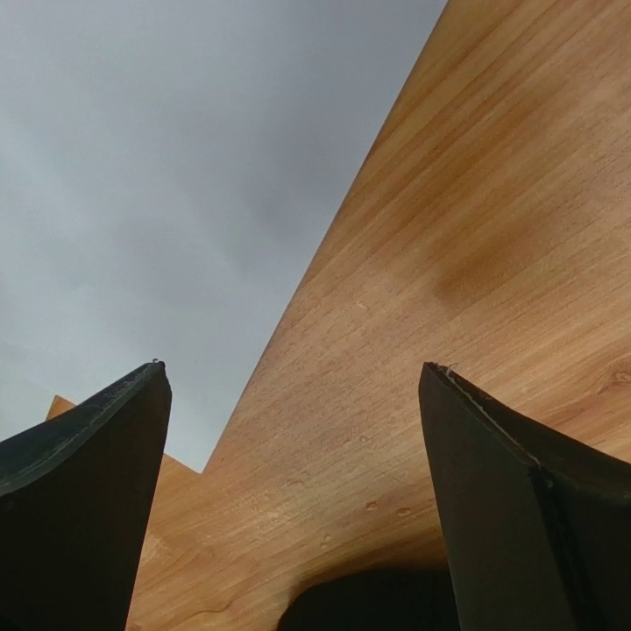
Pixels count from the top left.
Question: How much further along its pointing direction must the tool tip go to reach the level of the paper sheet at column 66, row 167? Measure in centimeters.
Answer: Looks like 7 cm.

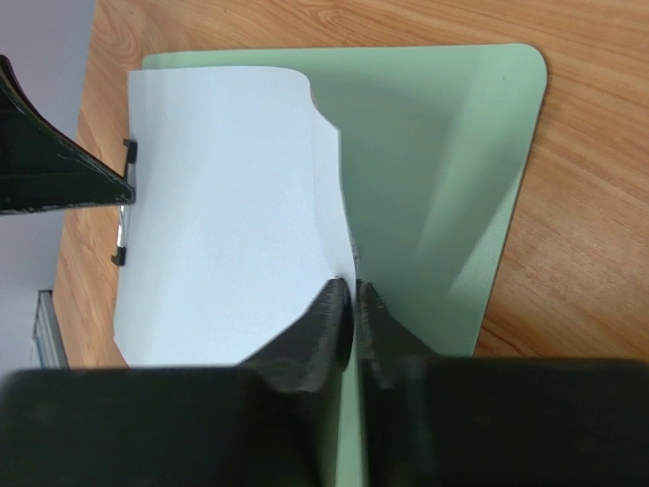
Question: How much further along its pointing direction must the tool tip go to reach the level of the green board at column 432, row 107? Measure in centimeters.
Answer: Looks like 4 cm.

